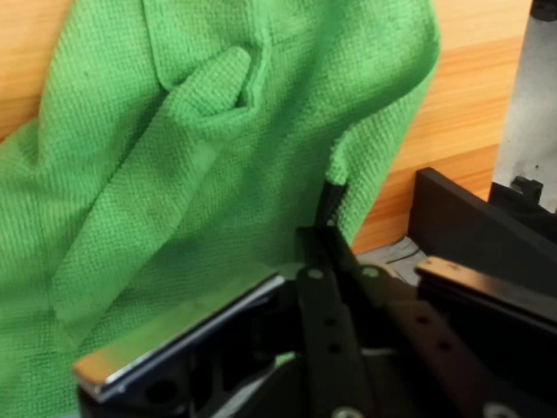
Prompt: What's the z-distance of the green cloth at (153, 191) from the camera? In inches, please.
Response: roughly 6.4 inches

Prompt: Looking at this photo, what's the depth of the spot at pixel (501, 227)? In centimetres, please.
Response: roughly 18.3 centimetres

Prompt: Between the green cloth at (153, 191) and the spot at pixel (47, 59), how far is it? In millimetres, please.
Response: roughly 60 millimetres

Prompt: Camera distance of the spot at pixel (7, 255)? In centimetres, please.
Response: roughly 15.3 centimetres

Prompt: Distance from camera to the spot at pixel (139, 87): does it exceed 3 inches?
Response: yes

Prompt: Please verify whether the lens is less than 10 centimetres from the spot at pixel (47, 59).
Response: no

